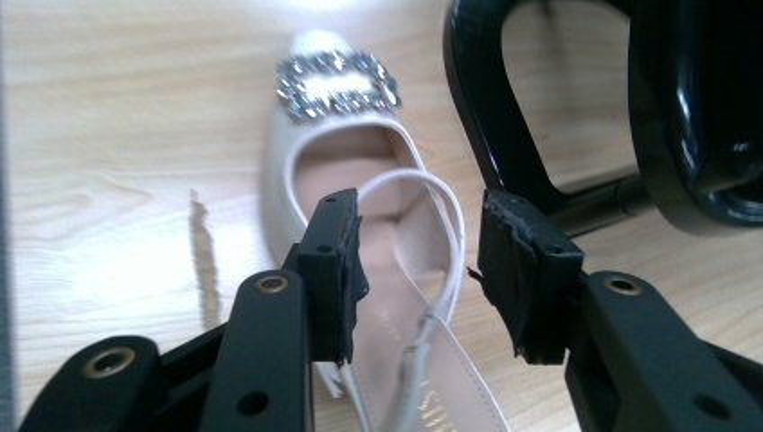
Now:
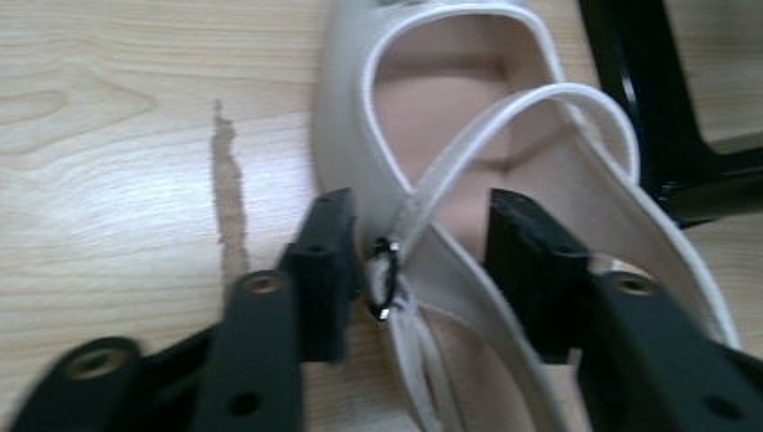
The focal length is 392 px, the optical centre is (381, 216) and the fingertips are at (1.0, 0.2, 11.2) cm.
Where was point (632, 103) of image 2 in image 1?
[494, 163]
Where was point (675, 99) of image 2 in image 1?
[527, 158]
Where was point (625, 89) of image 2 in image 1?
[488, 153]
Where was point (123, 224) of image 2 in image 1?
[129, 281]
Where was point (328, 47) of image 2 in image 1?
[268, 148]
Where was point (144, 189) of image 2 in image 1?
[144, 256]
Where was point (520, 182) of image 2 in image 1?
[406, 227]
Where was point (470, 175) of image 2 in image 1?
[376, 226]
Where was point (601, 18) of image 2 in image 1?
[467, 106]
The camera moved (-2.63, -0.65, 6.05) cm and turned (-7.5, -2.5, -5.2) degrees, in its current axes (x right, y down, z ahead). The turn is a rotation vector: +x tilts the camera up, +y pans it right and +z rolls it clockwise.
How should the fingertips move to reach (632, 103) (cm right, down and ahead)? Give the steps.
In image 1: (494, 163)
Lens distortion: small
Corrected for the turn = (494, 163) rotated by (7.5, 2.5, 5.2) degrees = (523, 120)
Parallax in x = 523 - 632 = -109 px
Pixels from centre = 523 - 381 = 142 px
Depth = (focal length * move right - pixels from centre * move ahead) / parallax = (392 * (-2.63) - 142 * 6.05) / (-109) = (-1030.96 - 859.1) / (-109) = -1890.06 / (-109) = 17.3 cm
Right of the camera = (x - centre x) * depth / focal length = (632 - 381) * 17.3 / 392 = 11.1 cm
Down from the camera = (y - centre y) * depth / focal length = (103 - 216) * 17.3 / 392 = -5.0 cm
From the fingertips = (right, down, depth) - fingertips = (11.1, -5.0, 17.3) - (1.0, 0.2, 11.2) = (10.1, -5.2, 6.1) cm
Between the fingers? no
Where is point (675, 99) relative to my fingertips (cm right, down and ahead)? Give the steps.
In image 1: (527, 158)
Lens distortion: small
Corrected for the turn = (527, 158) rotated by (7.5, 2.5, 5.2) degrees = (558, 118)
Parallax in x = 558 - 675 = -117 px
Pixels from centre = 558 - 381 = 177 px
Depth = (focal length * move right - pixels from centre * move ahead) / parallax = (392 * (-2.63) - 177 * 6.05) / (-117) = (-1030.96 - 1070.85) / (-117) = -2101.81 / (-117) = 18.0 cm
Right of the camera: about 13.7 cm
Down from the camera: about -5.4 cm
From the fingertips = (right, down, depth) - fingertips = (13.7, -5.4, 18.0) - (1.0, 0.2, 11.2) = (12.7, -5.6, 6.8) cm
Between the fingers? no
